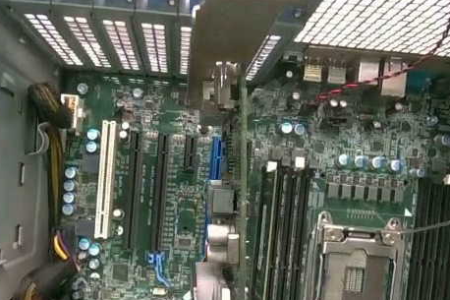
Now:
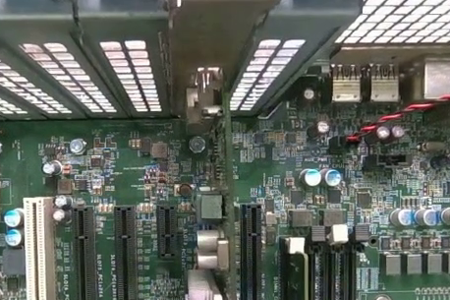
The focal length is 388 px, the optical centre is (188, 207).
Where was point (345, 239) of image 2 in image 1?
[303, 166]
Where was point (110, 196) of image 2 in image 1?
[155, 127]
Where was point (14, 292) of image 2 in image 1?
[86, 184]
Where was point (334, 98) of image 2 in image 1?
[304, 78]
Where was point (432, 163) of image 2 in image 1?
[365, 128]
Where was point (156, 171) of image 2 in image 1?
[187, 114]
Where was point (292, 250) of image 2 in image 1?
[269, 169]
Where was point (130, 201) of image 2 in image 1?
[168, 131]
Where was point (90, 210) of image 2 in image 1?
[142, 135]
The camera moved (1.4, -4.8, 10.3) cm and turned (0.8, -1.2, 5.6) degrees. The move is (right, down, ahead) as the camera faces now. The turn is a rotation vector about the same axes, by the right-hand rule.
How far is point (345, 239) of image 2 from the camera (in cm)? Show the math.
Same point in image 1: (303, 166)
Lens distortion: small
With the camera's turn undone = (303, 166) rotated by (-0.8, 1.2, -5.6) degrees = (307, 160)
Disparity in y = 160 - 239 = -79 px
Pixels from centre = 160 - 207 = -47 px
Depth = (focal length * move down - pixels from centre * move ahead) / disparity = (388 * (-4.8) - (-47) * 10.3) / (-79) = (-1862.4 - (-484.1)) / (-79) = -1378.3 / (-79) = 17.4 cm
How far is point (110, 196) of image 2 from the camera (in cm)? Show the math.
Same point in image 1: (155, 127)
Lens distortion: small
With the camera's turn undone = (155, 127) rotated by (-0.8, 1.2, -5.6) degrees = (156, 136)
Disparity in y = 136 - 196 = -60 px
Pixels from centre = 136 - 207 = -71 px
Depth = (focal length * move down - pixels from centre * move ahead) / disparity = (388 * (-4.8) - (-71) * 10.3) / (-60) = (-1862.4 - (-731.3)) / (-60) = -1131.1 / (-60) = 18.9 cm
